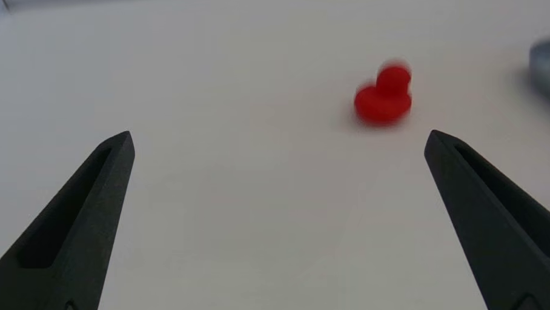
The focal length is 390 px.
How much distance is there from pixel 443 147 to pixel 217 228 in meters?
0.184

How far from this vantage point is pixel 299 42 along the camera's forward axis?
1.502ft

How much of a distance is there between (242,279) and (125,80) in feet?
0.900

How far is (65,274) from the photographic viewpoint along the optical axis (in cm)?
7.0

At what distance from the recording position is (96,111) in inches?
14.75

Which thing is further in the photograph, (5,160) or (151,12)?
(151,12)

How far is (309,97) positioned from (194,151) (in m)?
0.125

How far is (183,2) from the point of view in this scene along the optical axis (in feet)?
1.870

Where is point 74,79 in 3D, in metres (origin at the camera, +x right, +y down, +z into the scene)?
(-0.223, -0.084, 0.423)

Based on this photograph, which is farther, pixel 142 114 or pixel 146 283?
pixel 142 114

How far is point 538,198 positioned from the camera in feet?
0.904

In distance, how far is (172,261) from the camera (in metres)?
0.246

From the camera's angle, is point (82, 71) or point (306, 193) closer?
point (306, 193)

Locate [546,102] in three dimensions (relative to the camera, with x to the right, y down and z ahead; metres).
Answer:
(0.239, -0.046, 0.355)

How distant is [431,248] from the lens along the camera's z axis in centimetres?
24.9

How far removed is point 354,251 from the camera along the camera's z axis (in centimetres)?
24.9

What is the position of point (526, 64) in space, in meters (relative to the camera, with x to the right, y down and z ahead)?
(0.250, -0.090, 0.401)

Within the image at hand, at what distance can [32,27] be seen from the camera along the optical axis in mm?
535

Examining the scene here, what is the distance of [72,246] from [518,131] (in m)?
0.349

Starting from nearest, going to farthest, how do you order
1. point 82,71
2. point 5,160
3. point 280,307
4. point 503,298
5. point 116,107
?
1. point 503,298
2. point 280,307
3. point 5,160
4. point 116,107
5. point 82,71

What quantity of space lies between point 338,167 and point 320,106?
81 mm

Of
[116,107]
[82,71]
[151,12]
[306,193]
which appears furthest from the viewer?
[151,12]

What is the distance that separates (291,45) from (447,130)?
0.203 m
